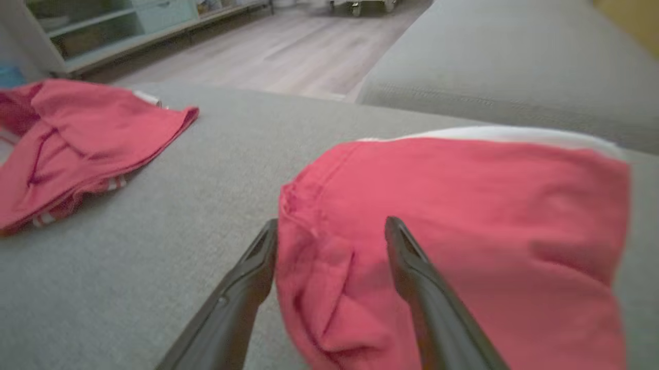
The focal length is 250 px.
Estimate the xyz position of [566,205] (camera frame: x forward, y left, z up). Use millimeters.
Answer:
(109, -104, 0)

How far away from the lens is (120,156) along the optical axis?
9.05 inches

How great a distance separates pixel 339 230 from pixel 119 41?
7.423 ft

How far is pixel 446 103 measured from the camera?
0.425 meters

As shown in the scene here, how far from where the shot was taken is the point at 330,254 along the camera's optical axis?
0.409 feet

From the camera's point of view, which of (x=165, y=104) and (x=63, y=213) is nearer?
(x=63, y=213)

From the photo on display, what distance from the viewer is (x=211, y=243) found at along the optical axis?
0.567ft

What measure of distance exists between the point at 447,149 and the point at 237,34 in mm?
2501

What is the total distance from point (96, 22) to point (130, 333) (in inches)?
85.02

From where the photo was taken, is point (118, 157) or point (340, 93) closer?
point (118, 157)

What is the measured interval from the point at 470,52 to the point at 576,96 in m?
0.186

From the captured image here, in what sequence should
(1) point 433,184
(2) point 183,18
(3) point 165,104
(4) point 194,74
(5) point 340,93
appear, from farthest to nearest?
(2) point 183,18 > (4) point 194,74 > (5) point 340,93 > (3) point 165,104 > (1) point 433,184

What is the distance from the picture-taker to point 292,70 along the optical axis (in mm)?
1426

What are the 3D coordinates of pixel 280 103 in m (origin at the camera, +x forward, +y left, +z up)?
(0.333, 0.066, 0.136)

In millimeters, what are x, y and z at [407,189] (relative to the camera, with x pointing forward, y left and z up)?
(140, -43, 9)

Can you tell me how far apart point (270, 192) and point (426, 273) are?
5.88 inches

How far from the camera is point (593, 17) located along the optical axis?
63.3 centimetres

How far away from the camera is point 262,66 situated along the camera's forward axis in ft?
4.941

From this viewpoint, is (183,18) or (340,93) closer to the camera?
(340,93)

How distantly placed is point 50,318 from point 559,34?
83.9cm

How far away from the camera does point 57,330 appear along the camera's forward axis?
0.477ft

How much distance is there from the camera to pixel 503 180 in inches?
4.80

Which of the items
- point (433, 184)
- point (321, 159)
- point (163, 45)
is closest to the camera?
point (433, 184)
